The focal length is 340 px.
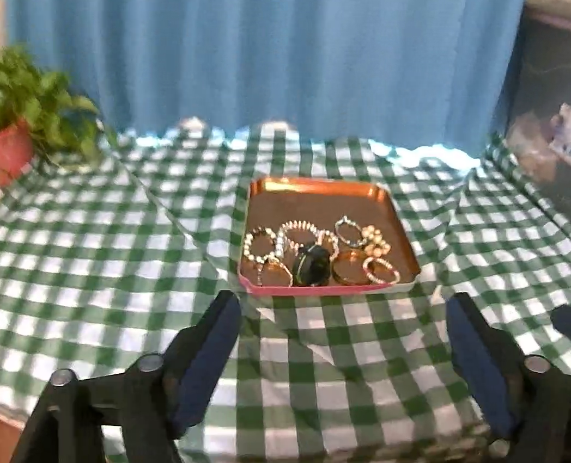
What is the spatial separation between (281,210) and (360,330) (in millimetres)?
257

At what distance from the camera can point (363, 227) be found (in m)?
0.54

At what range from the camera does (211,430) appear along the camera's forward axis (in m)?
0.29

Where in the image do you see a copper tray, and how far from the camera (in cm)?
(319, 191), 61.5 cm

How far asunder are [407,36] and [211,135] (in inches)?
19.44

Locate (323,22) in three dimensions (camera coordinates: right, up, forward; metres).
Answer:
(0.062, 0.407, 0.561)

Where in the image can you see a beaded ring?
[380,271]

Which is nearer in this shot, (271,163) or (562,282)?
(562,282)

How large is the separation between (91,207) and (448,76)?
2.536 feet

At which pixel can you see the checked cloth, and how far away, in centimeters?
(68, 251), 45.8 centimeters

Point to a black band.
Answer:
[312, 265]

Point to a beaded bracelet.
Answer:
(300, 234)

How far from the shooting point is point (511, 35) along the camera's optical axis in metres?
0.51

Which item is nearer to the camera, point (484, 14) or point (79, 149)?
point (484, 14)

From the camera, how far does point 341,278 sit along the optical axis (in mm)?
446

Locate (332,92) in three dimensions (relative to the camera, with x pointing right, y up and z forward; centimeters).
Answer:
(9.2, 29.2, 65.6)

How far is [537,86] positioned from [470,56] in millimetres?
186

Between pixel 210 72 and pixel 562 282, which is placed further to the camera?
pixel 210 72

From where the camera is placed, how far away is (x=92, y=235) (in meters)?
0.49

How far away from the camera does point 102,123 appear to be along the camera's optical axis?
676mm

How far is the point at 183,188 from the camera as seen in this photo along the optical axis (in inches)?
23.43

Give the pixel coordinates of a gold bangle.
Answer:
(350, 267)

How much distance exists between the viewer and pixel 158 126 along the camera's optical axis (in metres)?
0.73
